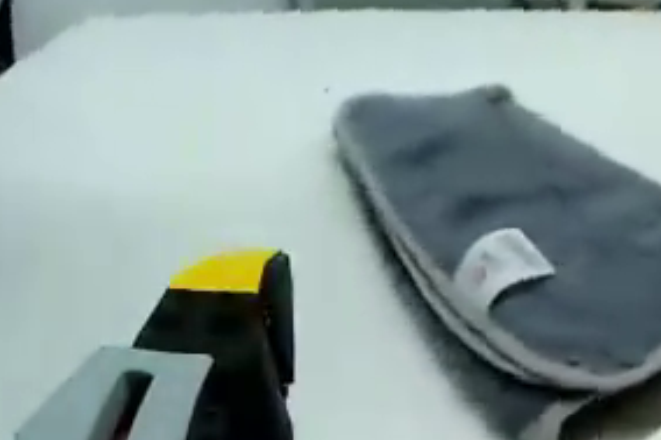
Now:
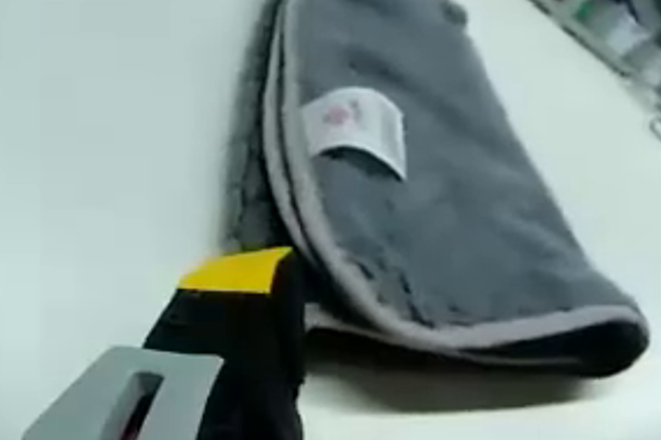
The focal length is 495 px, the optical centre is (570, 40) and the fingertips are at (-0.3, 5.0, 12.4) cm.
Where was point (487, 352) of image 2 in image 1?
out of view
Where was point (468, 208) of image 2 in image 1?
[615, 253]
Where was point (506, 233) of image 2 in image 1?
[653, 251]
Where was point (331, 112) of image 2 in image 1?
[475, 274]
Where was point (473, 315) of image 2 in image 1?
out of view
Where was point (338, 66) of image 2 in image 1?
[452, 228]
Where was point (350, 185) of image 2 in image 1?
[524, 310]
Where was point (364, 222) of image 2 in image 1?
[551, 327]
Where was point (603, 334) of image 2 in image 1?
out of view
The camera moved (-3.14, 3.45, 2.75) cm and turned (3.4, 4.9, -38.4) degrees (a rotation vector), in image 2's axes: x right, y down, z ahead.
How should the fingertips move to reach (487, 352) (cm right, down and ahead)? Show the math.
Same point in image 1: out of view, so can't triangulate
Estimated depth ≈ 14.1 cm
Right of the camera ≈ -2.8 cm
Down from the camera ≈ 10.5 cm
From the fingertips = (right, down, depth) − fingertips = (-2.8, 10.5, 14.1) − (-0.3, 5.0, 12.4) = (-2.5, 5.5, 1.7) cm
If I closed now, would that point be between the fingertips? no
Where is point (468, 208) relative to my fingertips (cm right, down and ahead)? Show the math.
Same point in image 1: (615, 253)
Lens distortion: too large to triangulate
Estimated depth ≈ 20.0 cm
Right of the camera ≈ -4.3 cm
Down from the camera ≈ 7.2 cm
From the fingertips = (right, down, depth) − fingertips = (-4.3, 7.2, 20.0) − (-0.3, 5.0, 12.4) = (-4.0, 2.2, 7.6) cm
If I closed now, would that point be between the fingertips? no
